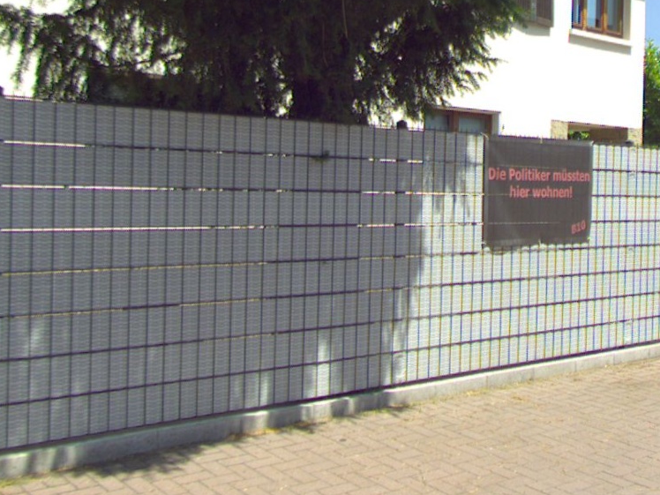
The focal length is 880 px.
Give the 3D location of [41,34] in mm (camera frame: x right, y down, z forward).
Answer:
(-1433, -1025, 4384)

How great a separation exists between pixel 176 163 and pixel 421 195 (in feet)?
5.78

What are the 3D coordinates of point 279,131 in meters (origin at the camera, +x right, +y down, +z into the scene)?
(-0.29, -0.65, 5.05)

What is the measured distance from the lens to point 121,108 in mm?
4528

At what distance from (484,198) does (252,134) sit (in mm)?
1949

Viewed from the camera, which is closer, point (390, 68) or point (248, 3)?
point (248, 3)

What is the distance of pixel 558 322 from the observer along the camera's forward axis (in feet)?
21.8

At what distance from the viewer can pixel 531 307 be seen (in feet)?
21.2

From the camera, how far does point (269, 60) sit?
505 cm

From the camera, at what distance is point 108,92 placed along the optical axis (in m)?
4.57

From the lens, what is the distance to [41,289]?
170 inches

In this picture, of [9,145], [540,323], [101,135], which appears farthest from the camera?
[540,323]

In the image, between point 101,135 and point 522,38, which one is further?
point 522,38

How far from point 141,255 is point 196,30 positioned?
3.80 feet

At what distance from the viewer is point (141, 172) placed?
181 inches

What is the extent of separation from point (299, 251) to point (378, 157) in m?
0.82

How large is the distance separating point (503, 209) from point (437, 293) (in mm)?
805

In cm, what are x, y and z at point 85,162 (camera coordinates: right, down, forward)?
(-122, -41, 442)

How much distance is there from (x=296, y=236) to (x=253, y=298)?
431 millimetres

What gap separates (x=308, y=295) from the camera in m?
5.24

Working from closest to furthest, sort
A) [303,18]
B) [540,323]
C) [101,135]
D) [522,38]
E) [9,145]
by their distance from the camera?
1. [9,145]
2. [101,135]
3. [303,18]
4. [540,323]
5. [522,38]

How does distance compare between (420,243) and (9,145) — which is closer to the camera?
(9,145)

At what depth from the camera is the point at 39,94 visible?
4325 millimetres
